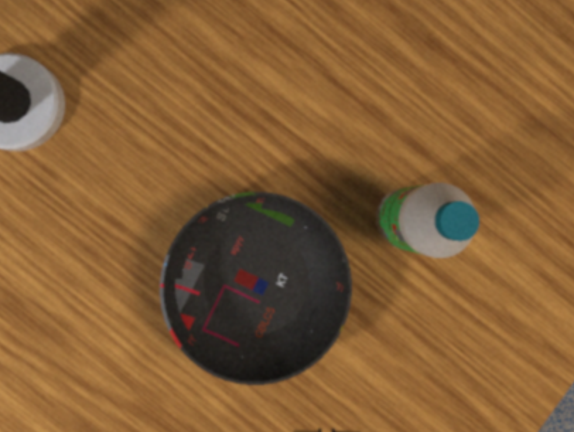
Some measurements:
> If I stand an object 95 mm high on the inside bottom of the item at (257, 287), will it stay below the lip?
nope
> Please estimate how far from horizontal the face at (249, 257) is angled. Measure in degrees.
approximately 0°
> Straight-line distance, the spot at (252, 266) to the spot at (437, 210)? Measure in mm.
approximately 191 mm
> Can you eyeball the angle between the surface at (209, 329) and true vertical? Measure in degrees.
approximately 55°
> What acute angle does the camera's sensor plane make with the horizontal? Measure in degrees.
approximately 4°
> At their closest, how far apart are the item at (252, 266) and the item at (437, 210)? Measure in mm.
approximately 46 mm
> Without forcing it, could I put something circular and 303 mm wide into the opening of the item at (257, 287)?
nope
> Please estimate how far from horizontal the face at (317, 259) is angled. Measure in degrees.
approximately 35°
